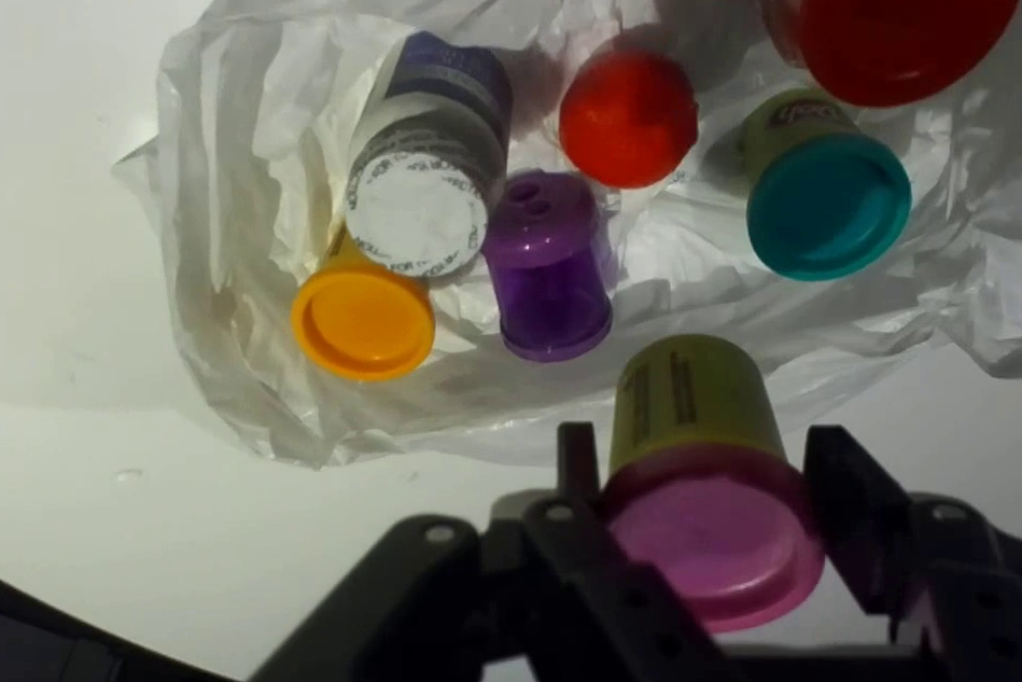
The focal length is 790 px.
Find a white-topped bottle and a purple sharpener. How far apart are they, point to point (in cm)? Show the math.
White-topped bottle: pixel (431, 137), depth: about 20.9 cm
Purple sharpener: pixel (545, 218), depth: about 27.4 cm
Offset across the image: about 3.0 cm
Depth offset = 27.4 - 20.9 = 6.5 cm
Distance = sqrt(offset across the image^2 + depth offset^2) = sqrt(3.0^2 + 6.5^2) = 7.2 cm
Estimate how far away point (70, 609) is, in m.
0.524
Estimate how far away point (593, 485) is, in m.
0.138
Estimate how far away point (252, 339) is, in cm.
29.8
